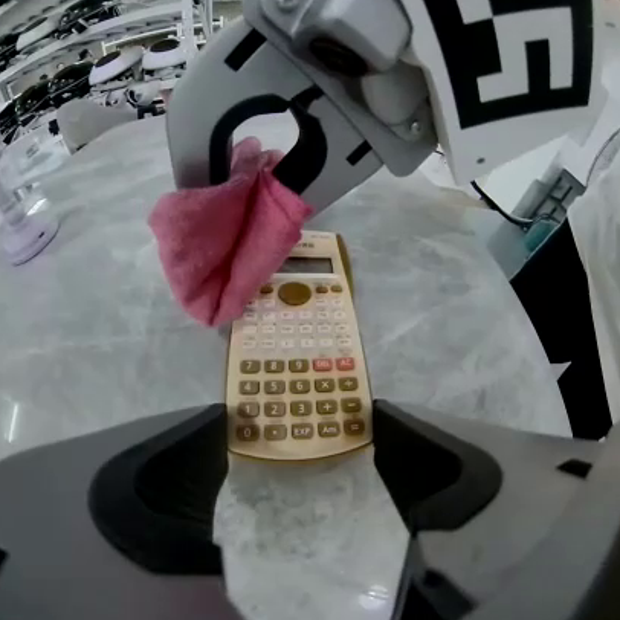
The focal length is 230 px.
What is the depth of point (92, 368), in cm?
11.8
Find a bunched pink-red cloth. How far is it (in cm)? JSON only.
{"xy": [223, 242], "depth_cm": 11.7}
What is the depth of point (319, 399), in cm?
11.0
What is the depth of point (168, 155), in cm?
29.2
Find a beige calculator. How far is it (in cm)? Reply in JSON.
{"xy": [295, 348], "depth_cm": 12.4}
